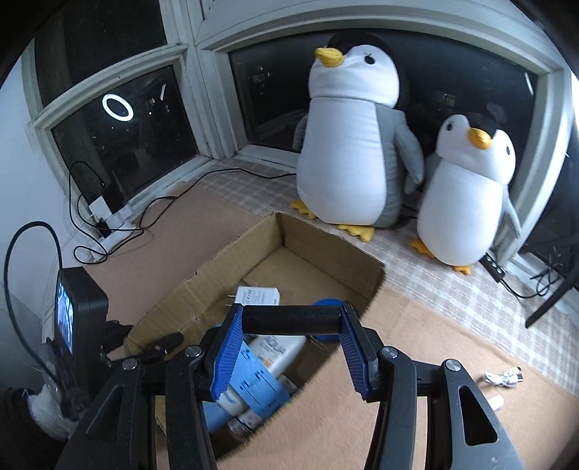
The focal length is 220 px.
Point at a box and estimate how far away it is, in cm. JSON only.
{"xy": [326, 250], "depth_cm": 26.9}
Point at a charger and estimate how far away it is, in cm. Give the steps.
Position in the image: (259, 297)
Endpoints: (234, 295), (280, 297)
Apparent size = √((280 − 234)² + (297 − 295)²) = 46 px
Physical size ≈ 5.4 cm
Depth = focal length × physical size ÷ apparent size = 220 × 5.4 ÷ 46 = 25.8 cm
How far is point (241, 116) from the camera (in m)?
0.52
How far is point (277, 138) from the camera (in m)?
0.52
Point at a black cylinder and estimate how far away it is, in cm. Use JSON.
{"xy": [290, 322], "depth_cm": 11.2}
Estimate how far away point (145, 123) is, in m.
0.42
